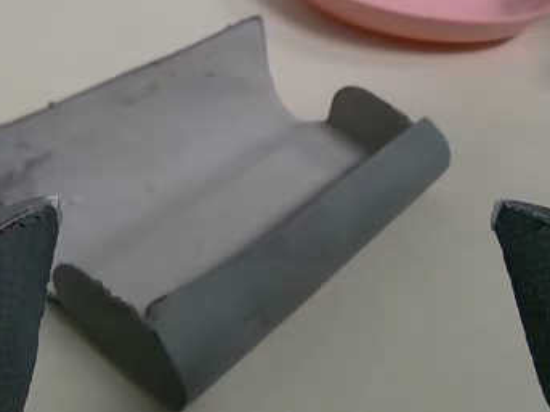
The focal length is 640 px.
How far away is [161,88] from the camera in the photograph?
0.267 meters

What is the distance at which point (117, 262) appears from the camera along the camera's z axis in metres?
0.224

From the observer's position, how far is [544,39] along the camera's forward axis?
0.408 metres

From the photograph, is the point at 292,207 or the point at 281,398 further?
the point at 292,207

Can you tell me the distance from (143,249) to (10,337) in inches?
5.99

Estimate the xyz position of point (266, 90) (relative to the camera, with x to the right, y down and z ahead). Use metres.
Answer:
(-0.004, -0.058, 0.310)

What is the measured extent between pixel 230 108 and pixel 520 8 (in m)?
0.239

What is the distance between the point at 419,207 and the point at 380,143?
33 millimetres

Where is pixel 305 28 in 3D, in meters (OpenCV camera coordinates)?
(0.018, -0.109, 0.380)

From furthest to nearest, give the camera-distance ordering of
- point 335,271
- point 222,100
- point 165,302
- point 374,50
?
point 374,50 > point 222,100 > point 335,271 > point 165,302

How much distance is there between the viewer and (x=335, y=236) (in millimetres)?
225

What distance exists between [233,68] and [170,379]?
0.520 ft

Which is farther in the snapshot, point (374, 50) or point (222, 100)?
point (374, 50)

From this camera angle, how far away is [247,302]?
197 mm

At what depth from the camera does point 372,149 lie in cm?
28.2

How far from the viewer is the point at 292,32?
0.375m

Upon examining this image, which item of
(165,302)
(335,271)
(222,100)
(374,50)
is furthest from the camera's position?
(374,50)

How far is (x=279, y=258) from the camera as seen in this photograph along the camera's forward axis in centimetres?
20.6

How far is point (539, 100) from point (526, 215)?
0.279 meters

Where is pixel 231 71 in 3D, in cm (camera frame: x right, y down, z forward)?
(-2.0, -6.3, 29.1)

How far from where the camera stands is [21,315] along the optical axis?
8.4cm

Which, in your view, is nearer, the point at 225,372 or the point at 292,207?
the point at 225,372
